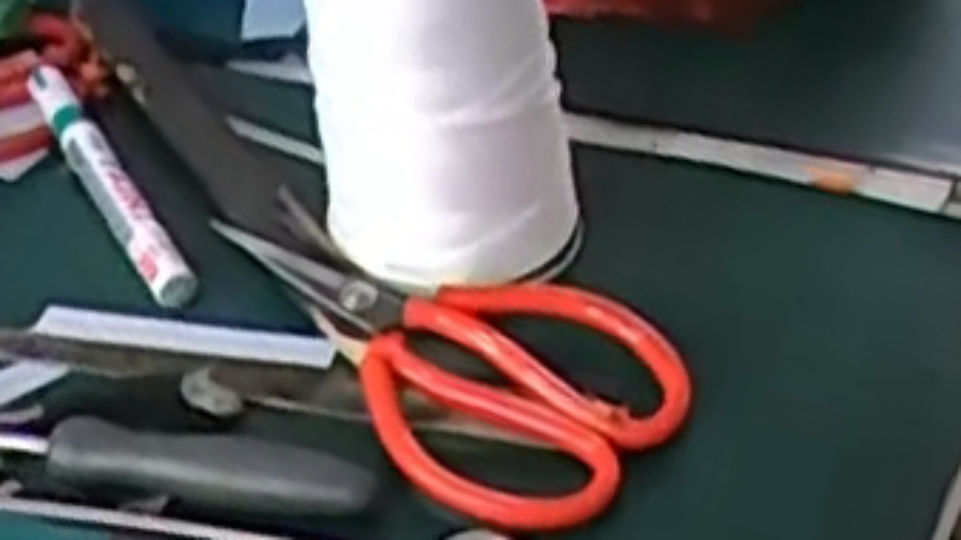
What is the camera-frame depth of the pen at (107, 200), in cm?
64.6
